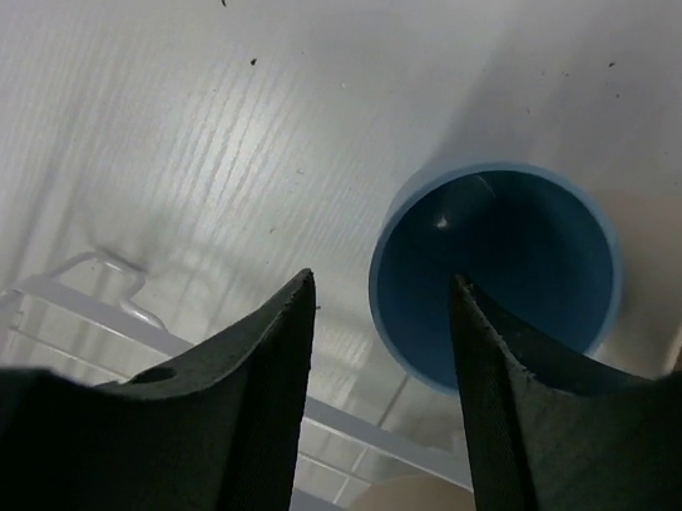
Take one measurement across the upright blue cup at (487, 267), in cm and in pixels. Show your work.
True size ~ 7.5 cm
Endpoints: (370, 302), (612, 230)
Size in the image = sqrt((612 - 370)**2 + (302 - 230)**2) = 252 px
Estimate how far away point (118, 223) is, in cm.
25.2
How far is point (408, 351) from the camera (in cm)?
16.0
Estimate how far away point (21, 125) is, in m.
0.241
